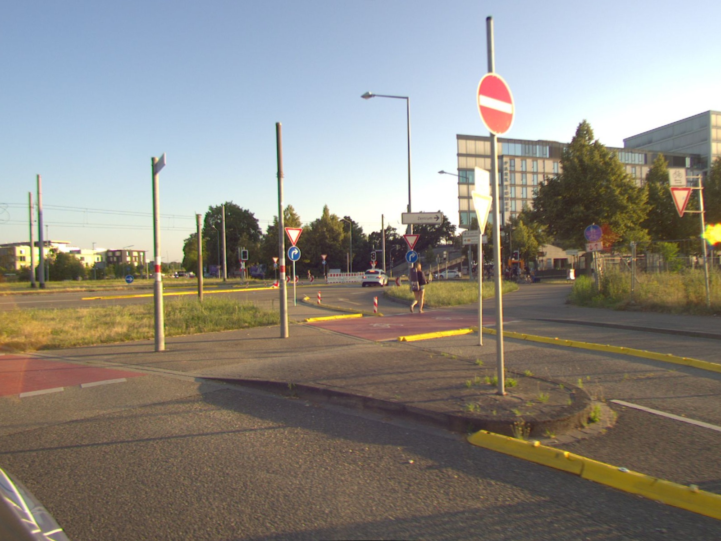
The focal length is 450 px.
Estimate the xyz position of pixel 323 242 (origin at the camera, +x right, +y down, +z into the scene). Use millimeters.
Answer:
(-6294, -4754, 77877)

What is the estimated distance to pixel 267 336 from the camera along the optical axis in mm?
10187

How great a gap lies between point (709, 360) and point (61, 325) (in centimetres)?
1396

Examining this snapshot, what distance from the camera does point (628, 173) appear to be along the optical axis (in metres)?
41.9

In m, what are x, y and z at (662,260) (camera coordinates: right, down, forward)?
(22.23, -0.72, 32.46)

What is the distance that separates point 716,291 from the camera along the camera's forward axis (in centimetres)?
1173

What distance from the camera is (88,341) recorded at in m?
9.80

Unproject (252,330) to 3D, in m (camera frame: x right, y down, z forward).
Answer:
(-2.74, 1.48, 11.50)

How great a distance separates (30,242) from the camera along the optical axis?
4238cm

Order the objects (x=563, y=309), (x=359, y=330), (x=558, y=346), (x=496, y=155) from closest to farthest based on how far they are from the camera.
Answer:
(x=496, y=155) < (x=558, y=346) < (x=359, y=330) < (x=563, y=309)

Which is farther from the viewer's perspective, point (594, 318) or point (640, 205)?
point (640, 205)

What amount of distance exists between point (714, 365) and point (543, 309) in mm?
9307

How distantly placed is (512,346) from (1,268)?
98.4 meters

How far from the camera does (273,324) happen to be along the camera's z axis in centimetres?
1217

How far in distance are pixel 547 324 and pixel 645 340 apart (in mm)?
2957

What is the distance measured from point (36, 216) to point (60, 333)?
103ft

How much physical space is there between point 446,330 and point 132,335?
23.7ft

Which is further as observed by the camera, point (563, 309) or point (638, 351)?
point (563, 309)

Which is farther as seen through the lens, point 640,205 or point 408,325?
point 640,205

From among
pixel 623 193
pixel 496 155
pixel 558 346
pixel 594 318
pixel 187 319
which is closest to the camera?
pixel 496 155

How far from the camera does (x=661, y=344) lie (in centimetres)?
815

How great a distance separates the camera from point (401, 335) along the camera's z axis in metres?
9.85

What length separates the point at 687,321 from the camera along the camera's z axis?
10.3m
